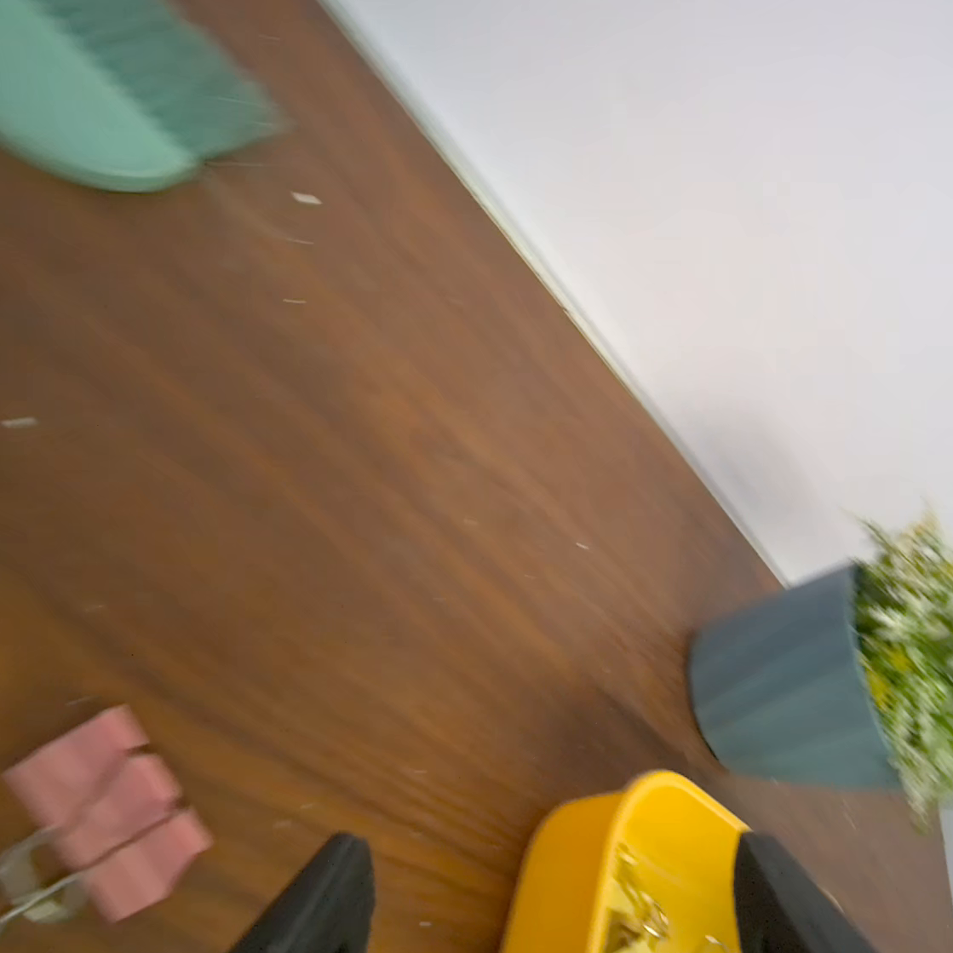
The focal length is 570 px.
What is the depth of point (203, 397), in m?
0.24
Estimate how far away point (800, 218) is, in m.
0.39
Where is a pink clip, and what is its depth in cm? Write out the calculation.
Position in the image: (94, 789)
Edge pixels: (61, 736), (168, 895)
Apparent span = sqrt((168 - 61)^2 + (895 - 736)^2) = 192 px
True span ≈ 5.4 cm
Distance = focal length * true span / apparent span = 570 * 5.4 / 192 = 16.0 cm
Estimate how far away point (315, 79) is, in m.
0.34
